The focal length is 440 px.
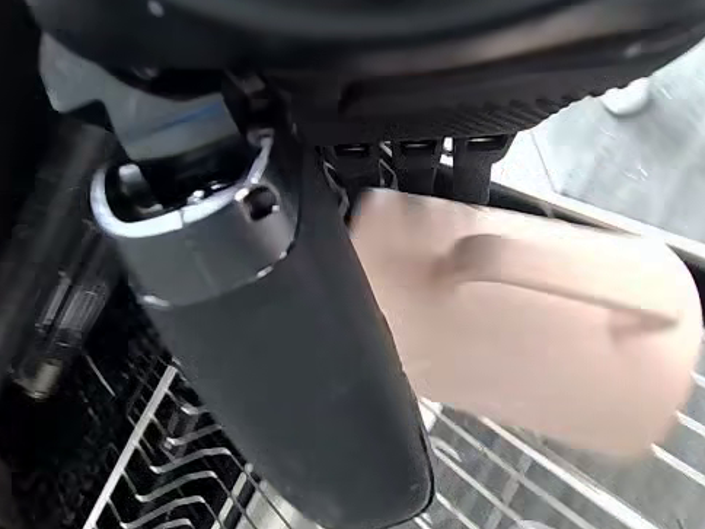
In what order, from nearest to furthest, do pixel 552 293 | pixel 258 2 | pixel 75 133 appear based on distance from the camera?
pixel 258 2
pixel 552 293
pixel 75 133

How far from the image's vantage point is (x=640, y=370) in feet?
0.38

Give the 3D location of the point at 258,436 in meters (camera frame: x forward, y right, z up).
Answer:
(0.075, -0.016, -0.029)

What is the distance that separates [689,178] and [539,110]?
0.71 meters

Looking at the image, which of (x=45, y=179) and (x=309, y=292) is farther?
(x=45, y=179)

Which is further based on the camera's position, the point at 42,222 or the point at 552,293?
the point at 42,222

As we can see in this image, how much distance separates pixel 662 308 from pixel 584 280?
0.070 feet

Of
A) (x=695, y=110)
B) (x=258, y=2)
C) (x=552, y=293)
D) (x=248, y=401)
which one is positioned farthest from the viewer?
(x=695, y=110)

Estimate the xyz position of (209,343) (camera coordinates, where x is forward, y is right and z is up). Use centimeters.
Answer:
(6.3, -2.0, -1.1)

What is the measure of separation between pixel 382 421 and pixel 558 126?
778mm

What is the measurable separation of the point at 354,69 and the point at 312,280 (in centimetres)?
2.8

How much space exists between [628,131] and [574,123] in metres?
0.08

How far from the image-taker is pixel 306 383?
7.0 centimetres

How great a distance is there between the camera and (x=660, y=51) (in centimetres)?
5.1

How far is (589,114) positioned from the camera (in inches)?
27.89

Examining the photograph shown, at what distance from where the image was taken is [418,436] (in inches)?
3.71

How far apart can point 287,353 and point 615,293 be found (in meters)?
0.10

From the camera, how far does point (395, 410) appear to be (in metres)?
0.08

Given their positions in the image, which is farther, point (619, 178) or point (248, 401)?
point (619, 178)

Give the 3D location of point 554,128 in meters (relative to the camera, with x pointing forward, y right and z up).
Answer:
(0.733, 0.340, 0.229)

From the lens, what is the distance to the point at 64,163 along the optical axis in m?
0.18

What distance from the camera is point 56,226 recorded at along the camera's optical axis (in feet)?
0.63

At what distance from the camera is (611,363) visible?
0.384ft
